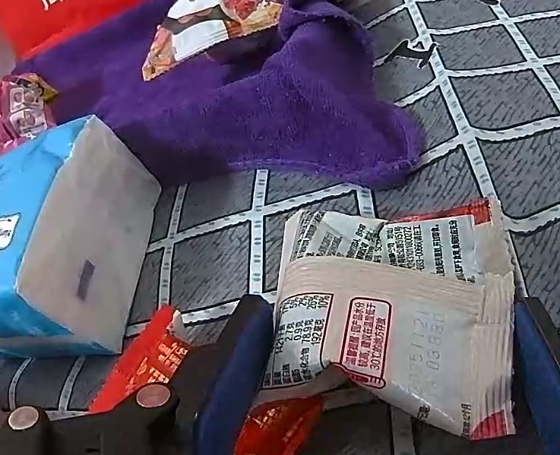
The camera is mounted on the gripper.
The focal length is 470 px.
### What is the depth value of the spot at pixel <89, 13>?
38 cm

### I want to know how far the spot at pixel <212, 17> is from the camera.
22 cm

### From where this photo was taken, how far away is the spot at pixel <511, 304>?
10 cm

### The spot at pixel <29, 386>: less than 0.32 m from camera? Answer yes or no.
yes

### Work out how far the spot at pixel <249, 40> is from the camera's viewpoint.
23 cm

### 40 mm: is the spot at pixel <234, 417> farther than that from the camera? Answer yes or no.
yes

